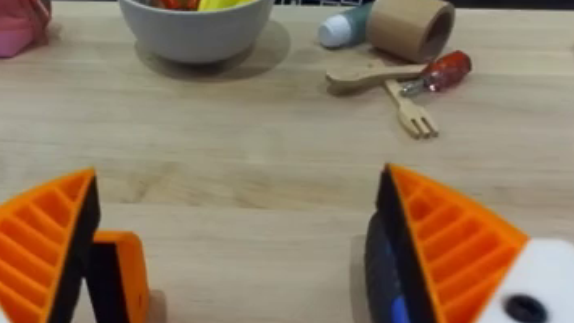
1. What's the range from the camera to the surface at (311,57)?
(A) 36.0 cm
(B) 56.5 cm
B
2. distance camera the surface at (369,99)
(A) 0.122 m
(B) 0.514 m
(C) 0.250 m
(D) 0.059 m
B
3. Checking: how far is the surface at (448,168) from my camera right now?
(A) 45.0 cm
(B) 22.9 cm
A
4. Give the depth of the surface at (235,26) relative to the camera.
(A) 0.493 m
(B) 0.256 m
A
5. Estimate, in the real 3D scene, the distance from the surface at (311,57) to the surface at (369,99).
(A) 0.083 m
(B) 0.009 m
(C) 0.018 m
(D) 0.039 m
A
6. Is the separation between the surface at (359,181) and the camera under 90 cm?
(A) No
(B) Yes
B
